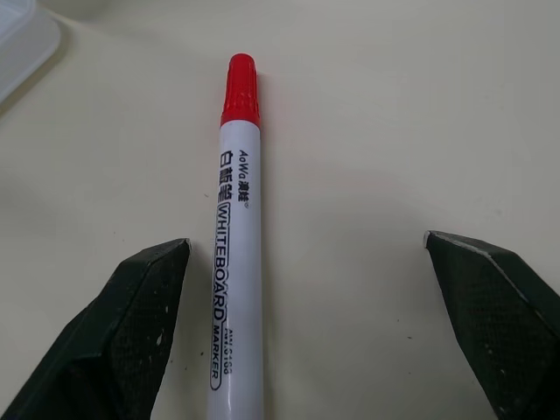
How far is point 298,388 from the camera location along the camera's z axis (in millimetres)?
96

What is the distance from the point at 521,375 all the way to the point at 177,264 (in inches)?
2.98

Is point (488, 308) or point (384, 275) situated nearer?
point (488, 308)

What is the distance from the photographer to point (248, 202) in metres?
0.103

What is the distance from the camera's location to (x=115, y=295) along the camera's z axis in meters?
0.066

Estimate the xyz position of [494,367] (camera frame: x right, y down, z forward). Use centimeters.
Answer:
(4.5, 3.2, 6.9)

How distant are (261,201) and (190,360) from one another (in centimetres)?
5.4

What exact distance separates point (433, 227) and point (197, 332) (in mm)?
80

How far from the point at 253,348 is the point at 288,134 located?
76 mm

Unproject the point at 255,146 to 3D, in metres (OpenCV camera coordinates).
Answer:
(-0.006, -0.021, 0.112)

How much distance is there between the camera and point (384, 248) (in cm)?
10.9

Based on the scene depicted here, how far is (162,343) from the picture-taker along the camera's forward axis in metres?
0.078

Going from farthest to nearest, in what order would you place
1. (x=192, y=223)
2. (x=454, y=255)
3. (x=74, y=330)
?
(x=192, y=223)
(x=454, y=255)
(x=74, y=330)

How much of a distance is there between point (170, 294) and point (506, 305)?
0.236 ft

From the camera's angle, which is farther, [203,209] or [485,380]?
[203,209]

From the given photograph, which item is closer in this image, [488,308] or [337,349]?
[488,308]

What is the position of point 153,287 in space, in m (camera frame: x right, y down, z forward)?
(-0.026, 0.017, 0.075)

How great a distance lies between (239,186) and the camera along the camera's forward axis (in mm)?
104

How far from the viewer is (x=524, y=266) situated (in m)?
0.068

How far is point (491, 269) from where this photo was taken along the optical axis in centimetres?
7.0

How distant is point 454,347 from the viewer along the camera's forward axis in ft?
0.308

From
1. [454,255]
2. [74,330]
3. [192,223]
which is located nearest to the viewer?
[74,330]

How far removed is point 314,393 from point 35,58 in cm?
16.8
